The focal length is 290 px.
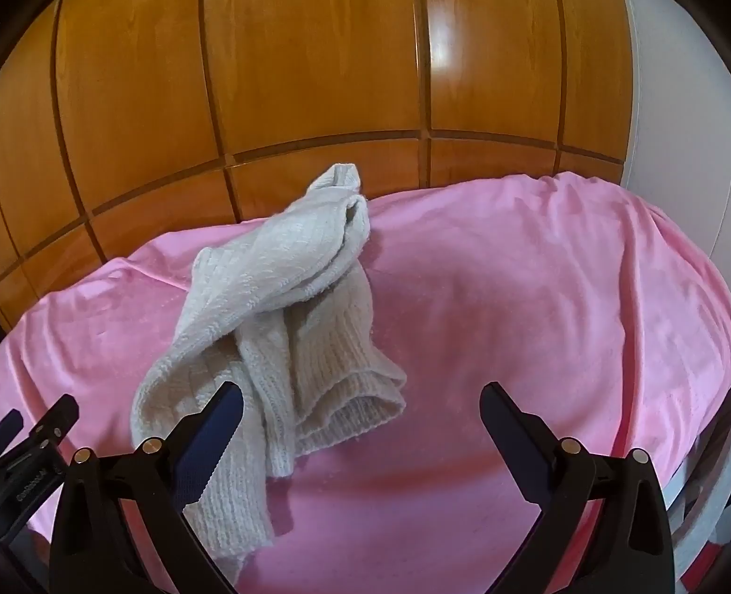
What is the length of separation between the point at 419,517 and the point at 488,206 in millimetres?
515

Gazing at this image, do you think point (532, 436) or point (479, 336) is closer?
point (532, 436)

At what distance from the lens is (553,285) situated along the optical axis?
0.352 meters

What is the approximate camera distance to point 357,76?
43.7 cm

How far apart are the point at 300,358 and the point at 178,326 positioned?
16.7cm

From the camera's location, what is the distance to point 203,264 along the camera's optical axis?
1.125 ft

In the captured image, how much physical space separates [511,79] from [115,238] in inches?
38.79

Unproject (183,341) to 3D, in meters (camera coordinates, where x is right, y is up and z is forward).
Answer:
(-0.124, -0.030, 0.171)

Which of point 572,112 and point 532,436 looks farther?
point 572,112

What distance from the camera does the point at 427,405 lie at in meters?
0.220

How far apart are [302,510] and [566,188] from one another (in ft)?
2.586

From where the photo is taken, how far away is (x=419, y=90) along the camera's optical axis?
47.4 centimetres

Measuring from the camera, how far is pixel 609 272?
354 mm

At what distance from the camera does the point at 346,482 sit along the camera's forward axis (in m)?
0.178

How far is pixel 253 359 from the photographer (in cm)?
18.8

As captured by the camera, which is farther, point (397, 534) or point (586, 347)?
point (586, 347)

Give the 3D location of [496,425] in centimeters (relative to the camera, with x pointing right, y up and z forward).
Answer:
(4.7, -4.6, 9.0)
